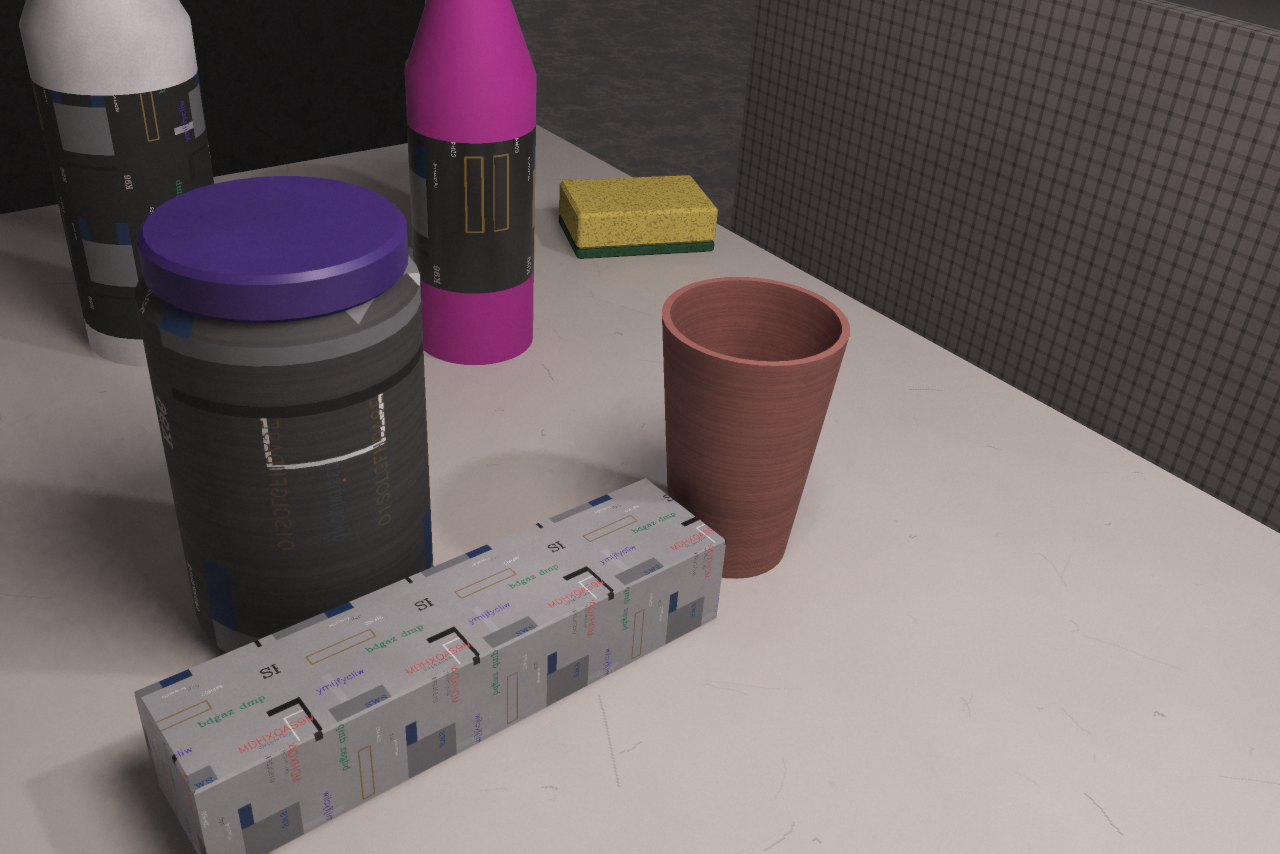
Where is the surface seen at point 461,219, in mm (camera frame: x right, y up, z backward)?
(-83, 97, -545)

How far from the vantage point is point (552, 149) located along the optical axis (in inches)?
33.62

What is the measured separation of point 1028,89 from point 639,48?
125.96 inches

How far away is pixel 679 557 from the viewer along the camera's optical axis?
16.14 inches

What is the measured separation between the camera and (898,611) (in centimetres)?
45.2

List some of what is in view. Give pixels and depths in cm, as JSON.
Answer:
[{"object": "cup", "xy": [747, 407], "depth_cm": 40.9}, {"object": "box", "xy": [423, 668], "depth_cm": 35.8}]

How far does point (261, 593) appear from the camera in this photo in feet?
1.25

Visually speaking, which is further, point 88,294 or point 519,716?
point 88,294

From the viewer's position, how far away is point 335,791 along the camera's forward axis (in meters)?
0.35

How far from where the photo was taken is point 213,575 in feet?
1.26

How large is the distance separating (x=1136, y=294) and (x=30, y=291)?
680 mm

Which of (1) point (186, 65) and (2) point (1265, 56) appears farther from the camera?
(2) point (1265, 56)

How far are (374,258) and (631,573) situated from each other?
0.14 metres

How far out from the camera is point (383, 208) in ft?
1.21

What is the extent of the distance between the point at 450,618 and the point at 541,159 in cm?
52.3

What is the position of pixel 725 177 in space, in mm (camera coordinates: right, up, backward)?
(212, 619, -2906)

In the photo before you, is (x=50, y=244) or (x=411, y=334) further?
(x=50, y=244)

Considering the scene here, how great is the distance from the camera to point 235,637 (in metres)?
0.40
